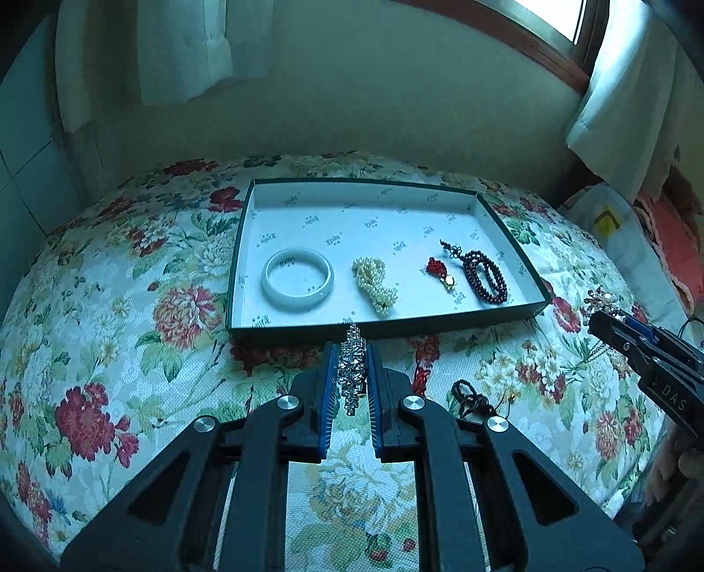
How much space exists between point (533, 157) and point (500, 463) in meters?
0.82

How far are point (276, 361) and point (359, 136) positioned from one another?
48.7 centimetres

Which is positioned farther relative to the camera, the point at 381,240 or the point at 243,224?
the point at 381,240

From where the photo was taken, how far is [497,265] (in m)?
0.32

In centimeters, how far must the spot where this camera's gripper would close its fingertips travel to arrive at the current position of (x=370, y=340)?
10.2

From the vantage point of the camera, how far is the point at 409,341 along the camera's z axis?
0.24m

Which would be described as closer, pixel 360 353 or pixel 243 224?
pixel 360 353

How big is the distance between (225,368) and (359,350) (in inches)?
5.21

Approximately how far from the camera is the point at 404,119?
19.45 inches

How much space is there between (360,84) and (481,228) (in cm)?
35.8

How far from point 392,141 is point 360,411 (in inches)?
21.12

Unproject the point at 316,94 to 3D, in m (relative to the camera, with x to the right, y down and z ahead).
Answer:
(-0.068, -0.367, 0.430)

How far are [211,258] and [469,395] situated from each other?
285 mm

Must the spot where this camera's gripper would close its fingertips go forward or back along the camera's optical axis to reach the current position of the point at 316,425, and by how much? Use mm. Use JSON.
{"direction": "back", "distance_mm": 58}

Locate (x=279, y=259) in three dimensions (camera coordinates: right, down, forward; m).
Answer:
(-0.073, -0.025, 0.267)

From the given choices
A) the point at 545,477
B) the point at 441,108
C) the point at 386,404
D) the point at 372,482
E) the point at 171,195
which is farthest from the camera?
the point at 441,108

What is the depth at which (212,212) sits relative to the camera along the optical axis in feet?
1.02

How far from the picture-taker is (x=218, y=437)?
2.45 inches

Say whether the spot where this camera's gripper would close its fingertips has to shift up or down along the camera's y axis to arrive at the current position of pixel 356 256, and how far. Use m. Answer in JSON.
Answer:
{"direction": "up", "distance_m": 0.065}

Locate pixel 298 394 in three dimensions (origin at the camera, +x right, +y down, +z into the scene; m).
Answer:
(-0.018, 0.037, 0.086)

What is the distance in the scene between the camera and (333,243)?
0.30m

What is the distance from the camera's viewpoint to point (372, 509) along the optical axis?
5.57 inches

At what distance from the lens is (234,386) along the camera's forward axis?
7.33 inches

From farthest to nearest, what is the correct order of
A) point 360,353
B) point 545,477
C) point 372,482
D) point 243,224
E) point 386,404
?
point 243,224 > point 372,482 > point 360,353 > point 386,404 > point 545,477

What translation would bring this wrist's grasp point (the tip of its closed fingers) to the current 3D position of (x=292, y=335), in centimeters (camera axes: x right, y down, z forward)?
(-4.5, 0.4, 6.9)

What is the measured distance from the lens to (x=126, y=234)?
267mm
